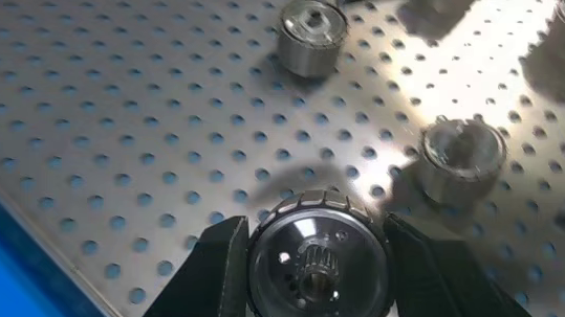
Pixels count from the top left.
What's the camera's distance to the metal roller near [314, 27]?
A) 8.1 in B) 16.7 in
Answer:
A
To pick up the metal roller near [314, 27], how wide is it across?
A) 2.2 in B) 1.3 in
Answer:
B
